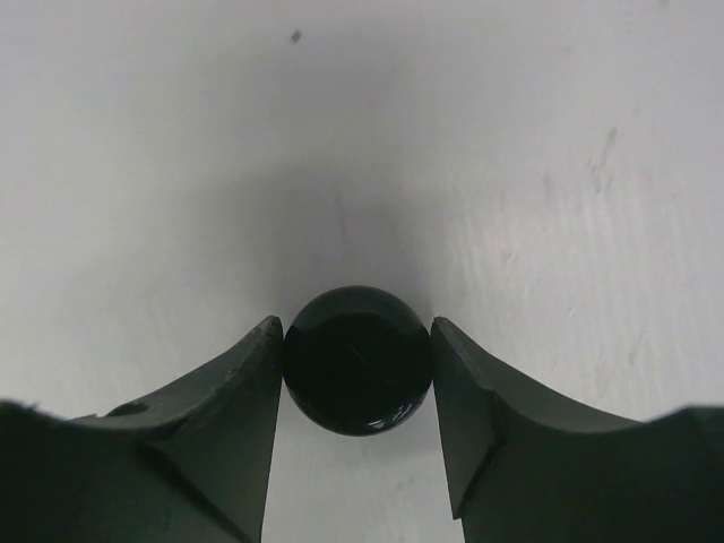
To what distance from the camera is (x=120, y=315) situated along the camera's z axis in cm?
16.1

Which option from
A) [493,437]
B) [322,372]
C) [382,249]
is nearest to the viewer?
[493,437]

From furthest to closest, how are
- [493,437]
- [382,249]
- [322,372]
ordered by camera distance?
[382,249]
[322,372]
[493,437]

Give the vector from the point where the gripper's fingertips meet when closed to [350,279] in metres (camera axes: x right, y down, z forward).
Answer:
(-0.003, -0.016, 0.008)

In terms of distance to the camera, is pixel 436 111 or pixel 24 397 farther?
pixel 24 397

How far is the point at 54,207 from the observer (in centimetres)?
15.5

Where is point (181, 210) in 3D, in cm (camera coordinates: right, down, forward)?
(-6.4, -2.2, 15.4)

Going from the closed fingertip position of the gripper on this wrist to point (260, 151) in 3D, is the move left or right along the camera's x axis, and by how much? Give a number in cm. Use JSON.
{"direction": "left", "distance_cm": 3.4}

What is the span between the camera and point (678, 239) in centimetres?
15.2

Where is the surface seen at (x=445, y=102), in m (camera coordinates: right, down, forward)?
(0.027, -0.057, 0.146)

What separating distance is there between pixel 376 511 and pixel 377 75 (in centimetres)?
16.2

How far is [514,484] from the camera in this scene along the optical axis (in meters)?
0.072

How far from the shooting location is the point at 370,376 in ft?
0.438

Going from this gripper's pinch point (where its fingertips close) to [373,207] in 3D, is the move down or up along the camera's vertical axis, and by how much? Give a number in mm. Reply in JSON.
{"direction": "up", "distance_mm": 41}

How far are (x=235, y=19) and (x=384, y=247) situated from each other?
90 millimetres

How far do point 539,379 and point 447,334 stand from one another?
5.6 centimetres

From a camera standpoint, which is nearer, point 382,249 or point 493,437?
point 493,437

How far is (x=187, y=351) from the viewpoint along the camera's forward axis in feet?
0.535

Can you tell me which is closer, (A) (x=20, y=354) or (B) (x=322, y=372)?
(B) (x=322, y=372)

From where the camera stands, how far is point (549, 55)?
0.470ft

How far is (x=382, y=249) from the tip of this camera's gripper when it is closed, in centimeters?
2.8

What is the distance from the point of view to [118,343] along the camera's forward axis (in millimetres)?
163

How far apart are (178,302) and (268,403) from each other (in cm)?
6.3

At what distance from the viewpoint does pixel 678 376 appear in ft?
0.527

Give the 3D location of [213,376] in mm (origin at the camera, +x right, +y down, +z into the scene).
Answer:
(-32, 22, 94)

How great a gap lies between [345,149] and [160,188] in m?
0.066

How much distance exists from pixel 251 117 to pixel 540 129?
9.7 cm
